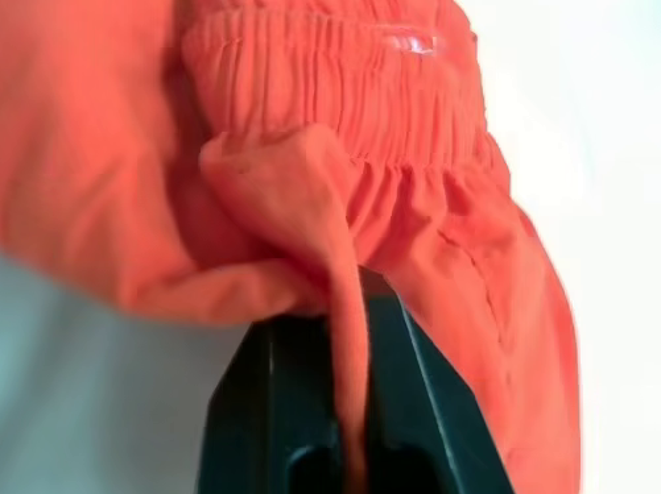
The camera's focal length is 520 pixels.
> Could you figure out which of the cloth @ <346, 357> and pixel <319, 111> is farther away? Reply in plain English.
Probably pixel <319, 111>.
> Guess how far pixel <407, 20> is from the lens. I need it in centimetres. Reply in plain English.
That's 13.2 cm.
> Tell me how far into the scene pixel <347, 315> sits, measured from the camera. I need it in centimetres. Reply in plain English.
6.5 cm or so.
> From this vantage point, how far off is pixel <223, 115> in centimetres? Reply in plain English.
8.8 cm, roughly.
